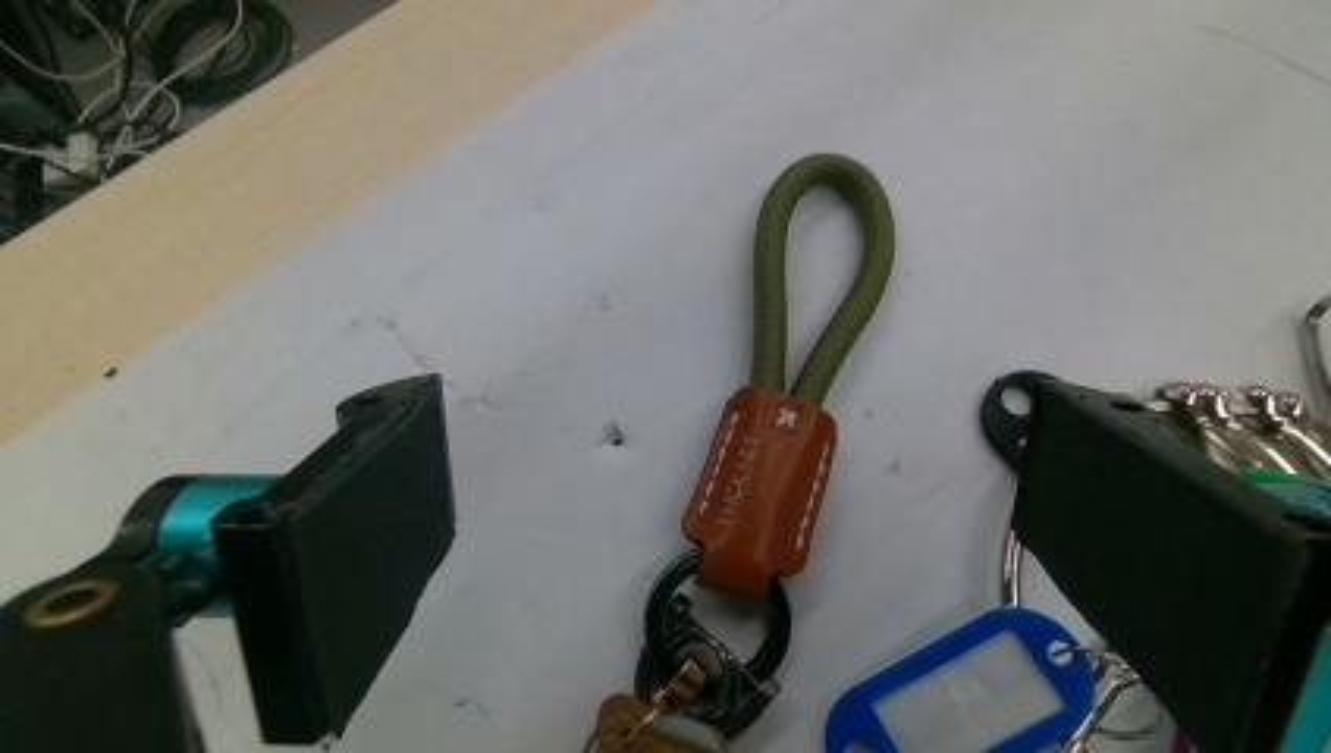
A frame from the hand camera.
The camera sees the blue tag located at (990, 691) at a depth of 12.1 cm.
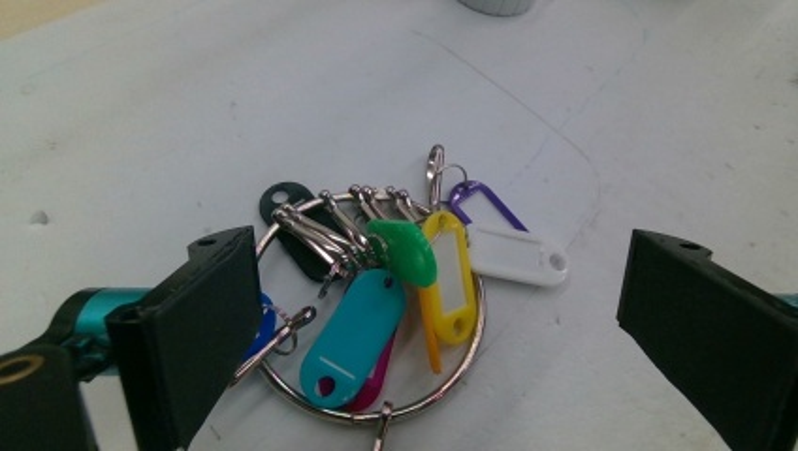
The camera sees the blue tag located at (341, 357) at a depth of 12.7 cm.
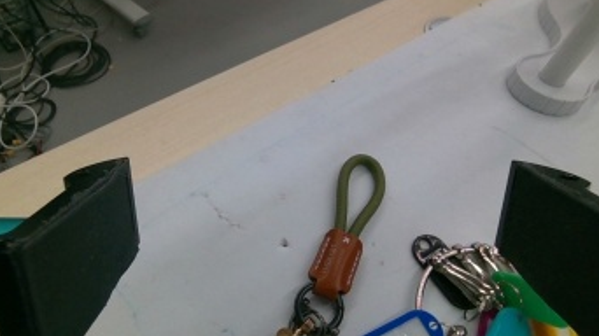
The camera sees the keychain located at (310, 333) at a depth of 19.4 cm.
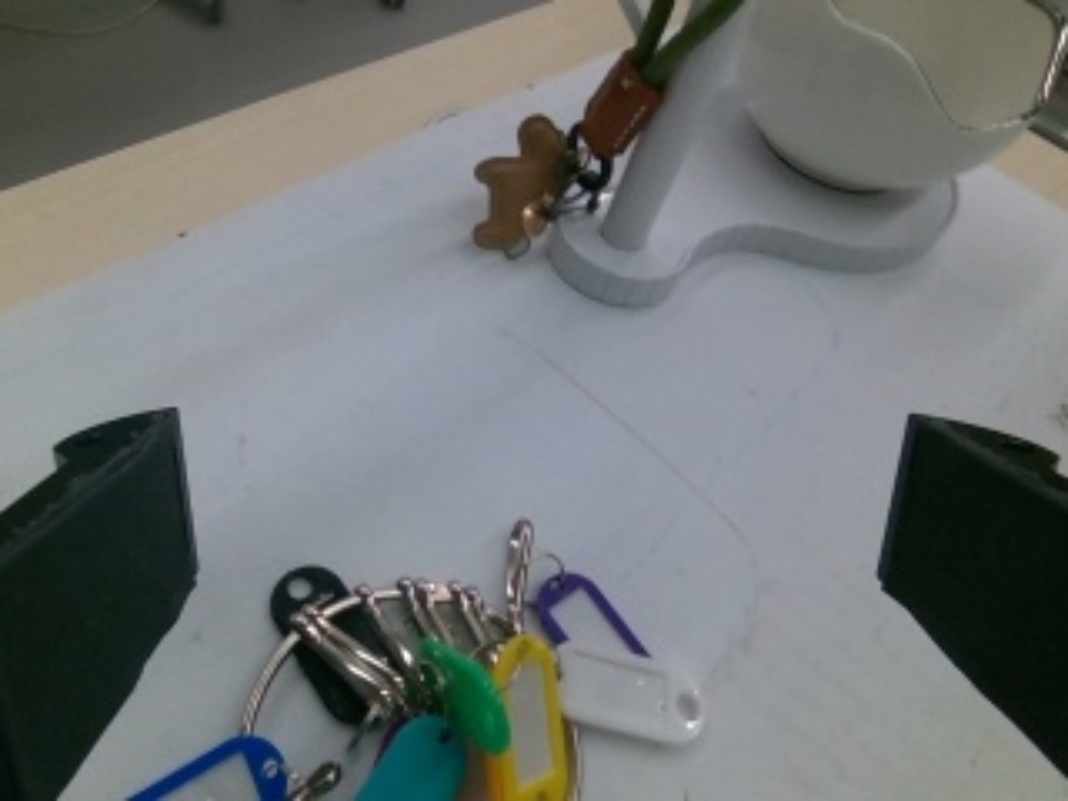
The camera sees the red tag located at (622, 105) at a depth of 25.0 cm.
